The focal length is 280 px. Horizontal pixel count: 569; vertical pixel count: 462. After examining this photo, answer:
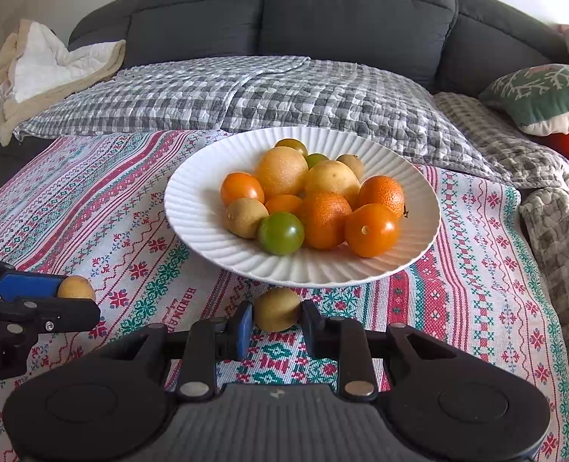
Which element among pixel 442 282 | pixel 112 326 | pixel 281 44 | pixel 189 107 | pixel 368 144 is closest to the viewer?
pixel 112 326

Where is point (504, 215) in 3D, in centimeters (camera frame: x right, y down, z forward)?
(24.2, -2.0, 23.8)

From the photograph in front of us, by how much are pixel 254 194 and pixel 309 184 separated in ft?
0.135

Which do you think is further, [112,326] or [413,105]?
[413,105]

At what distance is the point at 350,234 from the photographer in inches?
6.16

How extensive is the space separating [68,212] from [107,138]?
190 mm

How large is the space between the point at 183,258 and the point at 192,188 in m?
0.056

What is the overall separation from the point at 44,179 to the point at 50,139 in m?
0.268

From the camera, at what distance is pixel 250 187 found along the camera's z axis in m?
0.197

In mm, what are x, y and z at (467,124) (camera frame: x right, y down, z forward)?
(353, -208, 427)

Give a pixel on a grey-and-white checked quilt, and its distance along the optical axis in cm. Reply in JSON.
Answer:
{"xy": [263, 96], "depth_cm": 36.0}

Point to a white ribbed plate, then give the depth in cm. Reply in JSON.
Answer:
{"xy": [203, 227], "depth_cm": 18.0}

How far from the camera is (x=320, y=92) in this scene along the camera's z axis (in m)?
0.357

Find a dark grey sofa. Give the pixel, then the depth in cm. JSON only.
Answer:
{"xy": [316, 21], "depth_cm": 64.6}

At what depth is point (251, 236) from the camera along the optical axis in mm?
179

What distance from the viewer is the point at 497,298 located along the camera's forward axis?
16.0 centimetres

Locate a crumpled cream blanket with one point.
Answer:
(49,70)

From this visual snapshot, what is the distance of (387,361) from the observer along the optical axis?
0.083 metres

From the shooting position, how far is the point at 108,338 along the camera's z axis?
0.463ft

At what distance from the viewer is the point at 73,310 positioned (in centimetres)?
10.6

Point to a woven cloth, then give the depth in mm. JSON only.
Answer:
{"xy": [466, 272], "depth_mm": 188}
